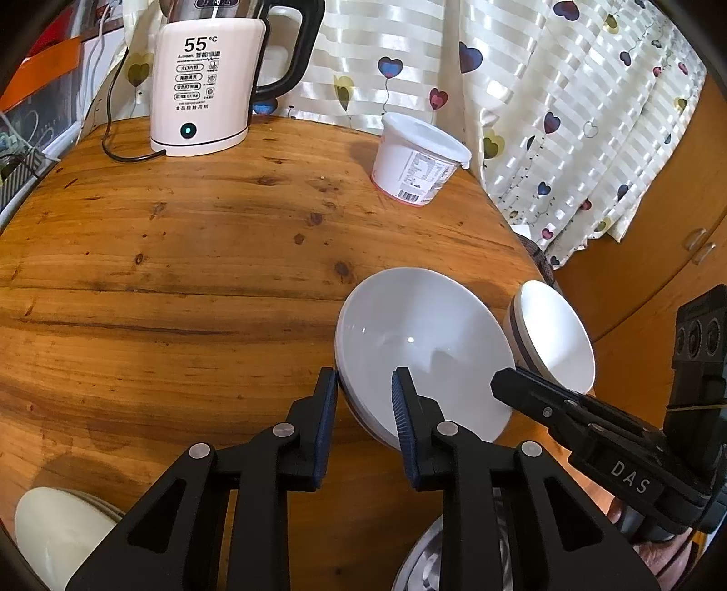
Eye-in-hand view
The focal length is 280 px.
how much farther the surface at (x=306, y=174) is than the surface at (x=169, y=332) = 5.8 inches.
depth of the surface at (x=583, y=357) = 7.9 inches.
d(the surface at (x=169, y=332), the surface at (x=207, y=377)) = 1.7 inches.
nearer of the surface at (x=446, y=394) and the surface at (x=323, y=243) = The surface at (x=446, y=394).
the surface at (x=364, y=478) depth from viewpoint = 5.7 inches.
the surface at (x=207, y=377) distance from lens = 5.8 inches.
